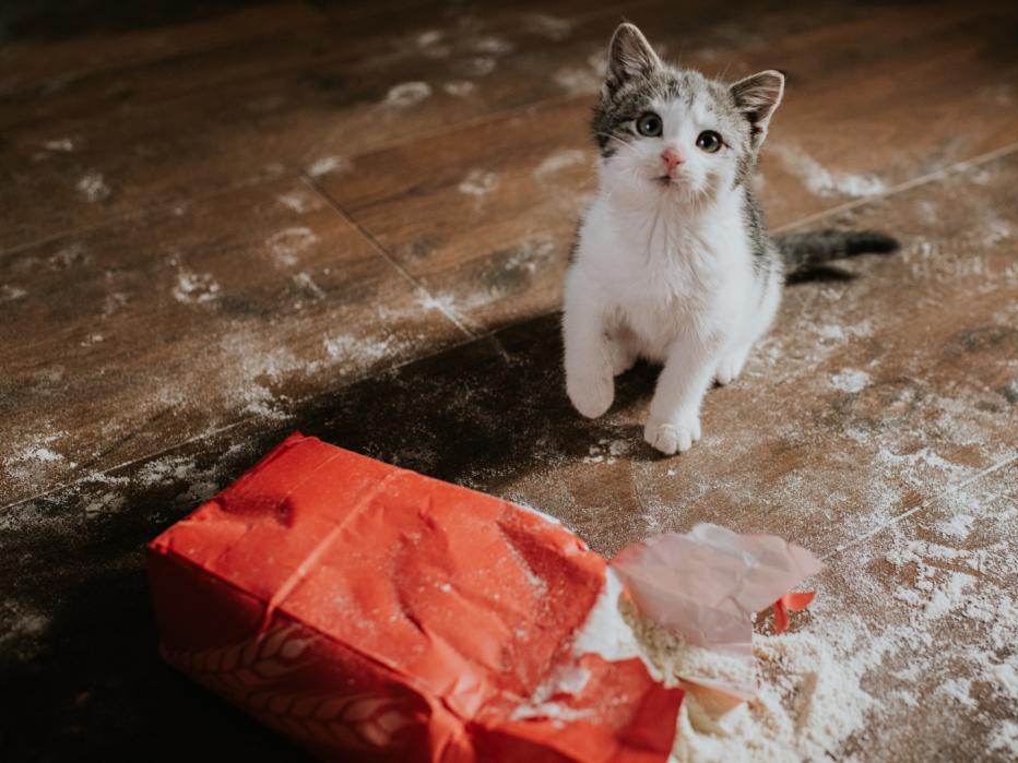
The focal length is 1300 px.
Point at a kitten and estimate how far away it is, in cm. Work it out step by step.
Pixel: (677, 240)
Edges: (657, 448), (694, 73)
Apparent size = sqrt((694 - 657)^2 + (448 - 73)^2) = 377 px
True size ≈ 18.0 cm
Distance = focal length * true size / apparent size = 1300 * 18.0 / 377 = 62.1 cm
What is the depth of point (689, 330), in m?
0.627
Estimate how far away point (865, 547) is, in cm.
61.5
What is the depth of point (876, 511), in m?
0.635
